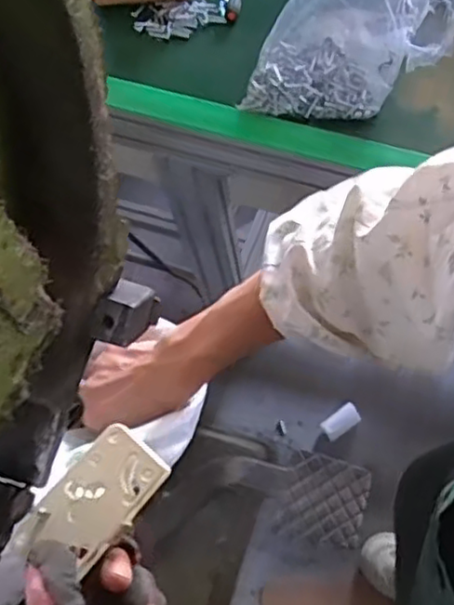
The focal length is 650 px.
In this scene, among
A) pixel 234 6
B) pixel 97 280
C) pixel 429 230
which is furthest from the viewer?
pixel 234 6

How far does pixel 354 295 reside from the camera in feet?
1.321

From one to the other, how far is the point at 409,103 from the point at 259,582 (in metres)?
0.910

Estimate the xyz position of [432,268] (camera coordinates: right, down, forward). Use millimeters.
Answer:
(113, -19, 350)

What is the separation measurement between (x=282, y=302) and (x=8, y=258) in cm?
24.3

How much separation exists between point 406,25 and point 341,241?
0.318 m

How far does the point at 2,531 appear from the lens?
321mm

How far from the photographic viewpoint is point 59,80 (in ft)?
0.683

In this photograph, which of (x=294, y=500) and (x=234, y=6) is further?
(x=294, y=500)

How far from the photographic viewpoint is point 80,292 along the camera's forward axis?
0.855 ft

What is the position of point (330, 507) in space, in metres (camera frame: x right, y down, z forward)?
(0.190, 0.360, 1.222)

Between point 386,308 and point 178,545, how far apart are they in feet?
3.039

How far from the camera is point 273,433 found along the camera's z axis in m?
1.419

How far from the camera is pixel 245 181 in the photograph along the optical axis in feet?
2.778

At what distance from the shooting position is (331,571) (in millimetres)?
1281

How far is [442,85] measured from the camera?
80.6cm

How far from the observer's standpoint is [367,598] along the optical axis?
126.1cm

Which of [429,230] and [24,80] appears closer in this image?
[24,80]

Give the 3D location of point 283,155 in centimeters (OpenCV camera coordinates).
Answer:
(6.4, -16.9, 73.0)

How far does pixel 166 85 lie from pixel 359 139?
0.250m

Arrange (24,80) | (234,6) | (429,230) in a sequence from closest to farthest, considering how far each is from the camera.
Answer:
(24,80)
(429,230)
(234,6)

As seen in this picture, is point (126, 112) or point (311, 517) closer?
point (126, 112)

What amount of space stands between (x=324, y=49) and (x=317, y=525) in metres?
0.839
